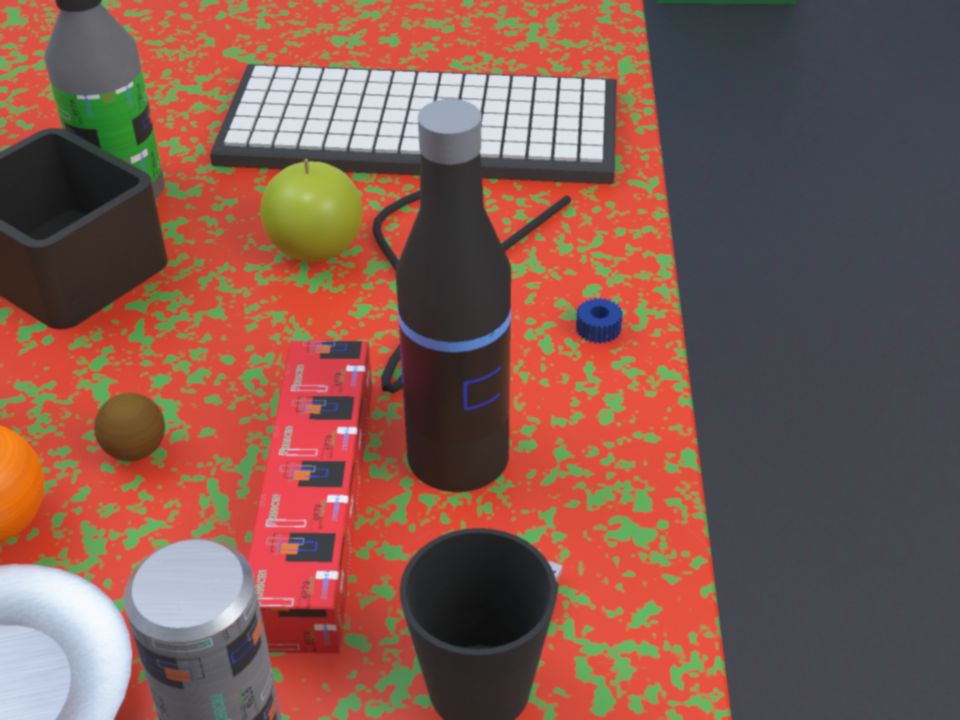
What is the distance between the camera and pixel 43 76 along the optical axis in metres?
1.098

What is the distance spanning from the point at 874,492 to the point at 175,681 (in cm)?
135.4

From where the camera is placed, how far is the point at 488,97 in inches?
40.86

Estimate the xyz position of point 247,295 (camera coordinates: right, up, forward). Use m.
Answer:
(-0.155, 0.043, 0.889)

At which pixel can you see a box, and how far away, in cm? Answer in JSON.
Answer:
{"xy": [311, 495], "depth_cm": 70.6}

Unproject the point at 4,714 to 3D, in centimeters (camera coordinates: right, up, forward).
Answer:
(-23.2, -17.3, 64.9)

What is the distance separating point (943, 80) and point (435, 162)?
6.927 feet

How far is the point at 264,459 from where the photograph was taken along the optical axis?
2.555 feet

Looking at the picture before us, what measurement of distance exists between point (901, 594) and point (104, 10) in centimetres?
117.8

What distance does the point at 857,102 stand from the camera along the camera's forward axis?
243.8 cm

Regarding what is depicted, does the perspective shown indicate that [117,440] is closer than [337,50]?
Yes

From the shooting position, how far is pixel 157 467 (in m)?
0.775

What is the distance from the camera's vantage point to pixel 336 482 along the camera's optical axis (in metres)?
0.713

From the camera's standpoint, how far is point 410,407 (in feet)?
2.399

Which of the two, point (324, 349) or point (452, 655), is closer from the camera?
point (452, 655)

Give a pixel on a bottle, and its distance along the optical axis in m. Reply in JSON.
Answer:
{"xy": [454, 312], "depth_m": 0.667}

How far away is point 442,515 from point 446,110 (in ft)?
0.777

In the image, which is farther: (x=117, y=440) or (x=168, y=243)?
(x=168, y=243)

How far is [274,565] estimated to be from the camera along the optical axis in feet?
2.204
